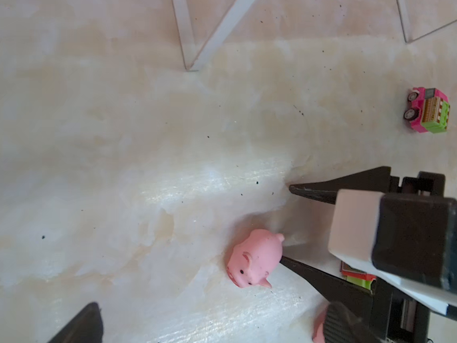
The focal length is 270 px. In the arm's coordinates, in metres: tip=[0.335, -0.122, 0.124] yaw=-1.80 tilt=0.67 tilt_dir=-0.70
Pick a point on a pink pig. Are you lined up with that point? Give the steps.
Pink pig: pixel (257, 254)
Spot straight below the gripper: (160, 253)
Gap right in the image ≈ 0.069 m
Gap up in the image ≈ -0.001 m
Image right, in the arm's axes = (cos(yaw), sin(yaw)) = (cos(-1.80), sin(-1.80)) = (-0.227, -0.974)
Image up, in the arm's axes = (-sin(yaw), cos(yaw)) = (0.974, -0.227)
Move = gap right × image right + gap up × image up = 0.069 × (-0.227, -0.974) + (-0.001) × (0.974, -0.227) = (-0.017, -0.067) m
New position = tip + move = (0.335, -0.122) + (-0.017, -0.067) = (0.318, -0.189) m
Length of the move = √((-0.017)² + (-0.067)²) = 0.069 m
Lined up (within 0.02 m)? 0.069 ≥ 0.02, so no
